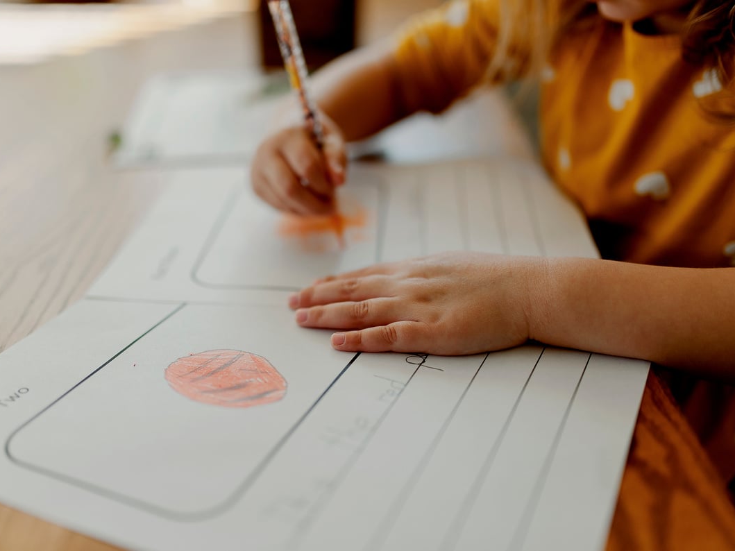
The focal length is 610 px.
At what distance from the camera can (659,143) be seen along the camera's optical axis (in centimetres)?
56

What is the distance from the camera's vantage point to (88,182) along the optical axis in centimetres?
63

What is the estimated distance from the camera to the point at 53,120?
76 centimetres

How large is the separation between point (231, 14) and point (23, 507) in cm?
108

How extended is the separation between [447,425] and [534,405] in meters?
0.05

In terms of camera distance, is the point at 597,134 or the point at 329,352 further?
the point at 597,134

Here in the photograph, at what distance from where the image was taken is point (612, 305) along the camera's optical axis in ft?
1.26

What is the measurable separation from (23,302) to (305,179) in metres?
0.25

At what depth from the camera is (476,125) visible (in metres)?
0.80

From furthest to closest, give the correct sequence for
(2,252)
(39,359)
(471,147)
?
(471,147), (2,252), (39,359)

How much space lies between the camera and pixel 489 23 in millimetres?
705

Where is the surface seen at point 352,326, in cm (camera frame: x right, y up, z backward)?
(-1, -3, -41)

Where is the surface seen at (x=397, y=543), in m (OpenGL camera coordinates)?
(0.01, -0.12, -0.26)

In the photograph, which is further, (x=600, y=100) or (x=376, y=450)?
(x=600, y=100)

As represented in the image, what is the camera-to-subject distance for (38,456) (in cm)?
31

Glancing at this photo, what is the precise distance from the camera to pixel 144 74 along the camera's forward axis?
0.91 metres

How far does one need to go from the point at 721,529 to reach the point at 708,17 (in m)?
0.39

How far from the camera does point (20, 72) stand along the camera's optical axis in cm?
89

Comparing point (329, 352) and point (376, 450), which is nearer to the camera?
point (376, 450)

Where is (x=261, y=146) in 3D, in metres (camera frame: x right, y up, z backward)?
(-0.10, 0.12, -0.58)

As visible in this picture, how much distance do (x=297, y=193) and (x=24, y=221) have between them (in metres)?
0.26

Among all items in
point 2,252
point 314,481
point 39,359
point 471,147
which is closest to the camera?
point 314,481

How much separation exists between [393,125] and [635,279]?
1.47 feet
